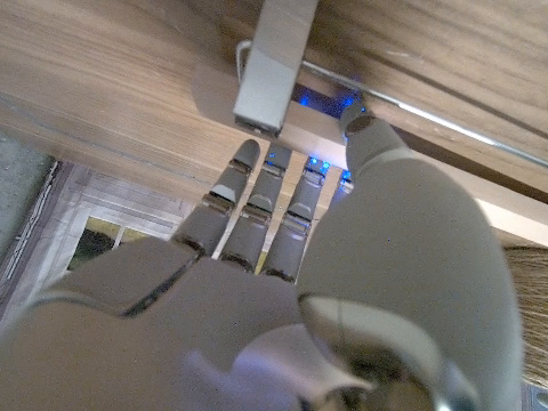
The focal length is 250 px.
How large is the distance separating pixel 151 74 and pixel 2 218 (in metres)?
0.706

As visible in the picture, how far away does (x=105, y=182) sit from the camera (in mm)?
418

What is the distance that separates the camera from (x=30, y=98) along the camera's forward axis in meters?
0.211

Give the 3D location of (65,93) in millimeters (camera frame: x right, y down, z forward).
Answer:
(-134, -67, 180)

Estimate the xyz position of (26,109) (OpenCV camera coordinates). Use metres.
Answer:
(-0.205, -0.074, 0.235)

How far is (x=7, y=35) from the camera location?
146mm

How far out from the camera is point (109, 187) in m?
0.443

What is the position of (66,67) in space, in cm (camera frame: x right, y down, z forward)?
(-11.3, -6.9, 15.3)

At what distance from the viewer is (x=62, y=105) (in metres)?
0.200

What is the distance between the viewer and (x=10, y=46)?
6.03 inches

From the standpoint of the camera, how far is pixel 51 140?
297mm

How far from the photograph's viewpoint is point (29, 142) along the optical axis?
34.2 cm

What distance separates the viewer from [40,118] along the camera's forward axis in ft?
0.799
